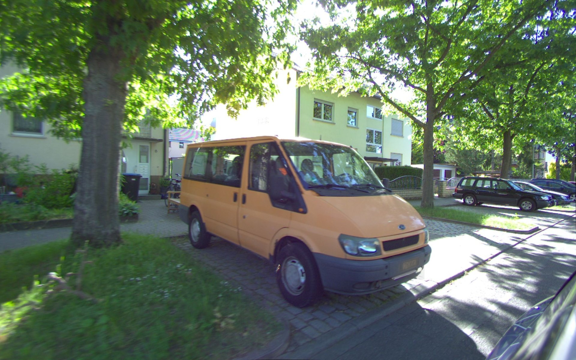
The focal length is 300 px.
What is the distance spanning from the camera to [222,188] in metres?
4.89

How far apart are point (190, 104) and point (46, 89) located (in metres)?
2.60

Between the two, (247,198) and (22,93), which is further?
(22,93)

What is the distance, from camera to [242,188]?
4.41 meters

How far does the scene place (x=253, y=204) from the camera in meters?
4.16

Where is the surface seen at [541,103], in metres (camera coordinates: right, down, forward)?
(13.56, -3.72, 15.66)

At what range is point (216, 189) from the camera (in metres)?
5.05

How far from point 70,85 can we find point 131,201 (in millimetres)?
4852

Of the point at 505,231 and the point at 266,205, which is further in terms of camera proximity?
the point at 505,231

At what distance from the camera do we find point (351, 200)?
11.1 ft

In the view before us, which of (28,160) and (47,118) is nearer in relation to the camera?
(47,118)

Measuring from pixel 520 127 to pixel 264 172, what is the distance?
16.7 meters

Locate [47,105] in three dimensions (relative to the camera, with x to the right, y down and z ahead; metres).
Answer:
(-3.89, -1.12, 4.89)

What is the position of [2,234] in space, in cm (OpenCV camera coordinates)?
(-537, 106, 568)

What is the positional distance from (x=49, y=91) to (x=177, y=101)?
7.53 ft

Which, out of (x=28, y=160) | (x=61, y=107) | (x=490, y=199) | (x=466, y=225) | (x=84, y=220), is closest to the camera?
(x=84, y=220)

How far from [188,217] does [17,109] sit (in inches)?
133

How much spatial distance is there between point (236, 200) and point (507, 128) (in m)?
17.6

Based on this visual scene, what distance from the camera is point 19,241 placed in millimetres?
5132

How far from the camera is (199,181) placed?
5.60m

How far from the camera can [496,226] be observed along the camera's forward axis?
918 centimetres

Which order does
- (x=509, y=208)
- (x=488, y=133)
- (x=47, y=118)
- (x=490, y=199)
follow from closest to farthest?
(x=47, y=118) → (x=509, y=208) → (x=490, y=199) → (x=488, y=133)

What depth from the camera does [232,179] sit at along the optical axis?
4689mm
